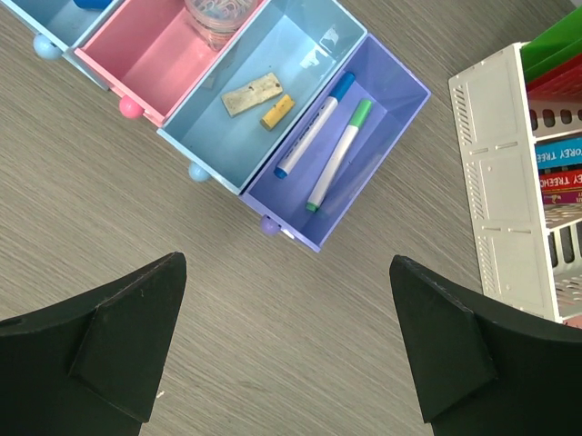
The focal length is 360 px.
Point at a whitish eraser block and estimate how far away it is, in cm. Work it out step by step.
Position in the image: (265, 88)
Opposite edges: (225, 107), (279, 81)
Size in pixels = √((279 - 225)² + (107 - 81)²) = 60 px
Real size ≈ 5.4 cm
Depth = focal length · real size / size in pixels = 360 · 5.4 / 60 = 32.4 cm
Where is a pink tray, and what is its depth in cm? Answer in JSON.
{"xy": [148, 54], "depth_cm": 31.8}
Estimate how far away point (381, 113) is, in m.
0.363
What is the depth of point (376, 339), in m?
0.374
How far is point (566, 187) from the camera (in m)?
0.321
